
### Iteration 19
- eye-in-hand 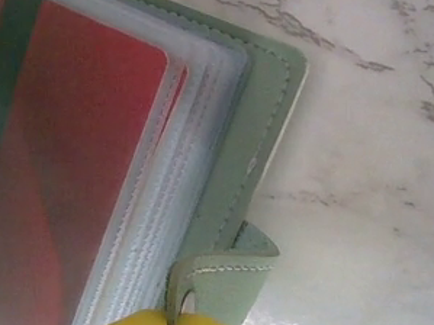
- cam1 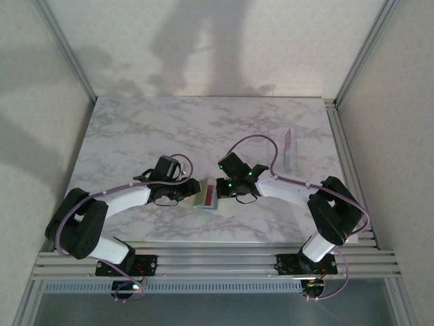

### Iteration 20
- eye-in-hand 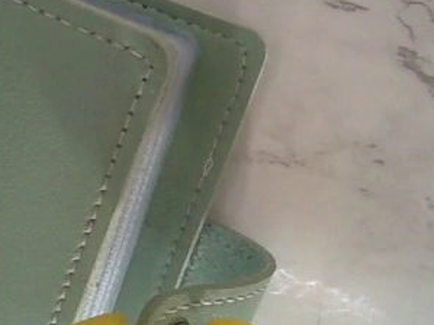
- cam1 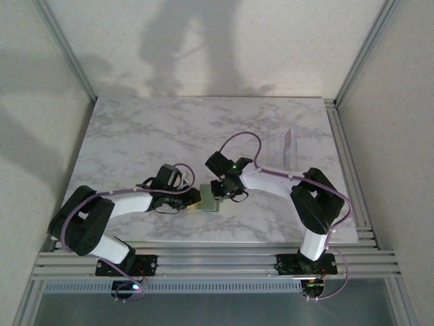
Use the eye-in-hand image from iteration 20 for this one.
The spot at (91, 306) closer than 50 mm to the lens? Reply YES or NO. NO.
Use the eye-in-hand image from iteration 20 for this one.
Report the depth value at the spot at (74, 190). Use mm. 90 mm.
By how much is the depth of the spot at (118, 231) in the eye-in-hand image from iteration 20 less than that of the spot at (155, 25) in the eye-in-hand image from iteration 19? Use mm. 31 mm.
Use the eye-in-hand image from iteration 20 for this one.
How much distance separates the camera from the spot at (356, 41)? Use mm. 110 mm.
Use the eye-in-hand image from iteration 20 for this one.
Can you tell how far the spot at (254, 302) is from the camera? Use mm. 117 mm.
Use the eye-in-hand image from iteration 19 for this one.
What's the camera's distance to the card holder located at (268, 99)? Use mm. 136 mm.
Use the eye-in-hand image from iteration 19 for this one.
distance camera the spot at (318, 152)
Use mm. 135 mm.
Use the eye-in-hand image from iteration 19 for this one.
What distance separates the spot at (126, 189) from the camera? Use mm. 128 mm.
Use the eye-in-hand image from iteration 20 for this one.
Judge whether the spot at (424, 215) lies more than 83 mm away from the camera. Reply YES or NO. YES.
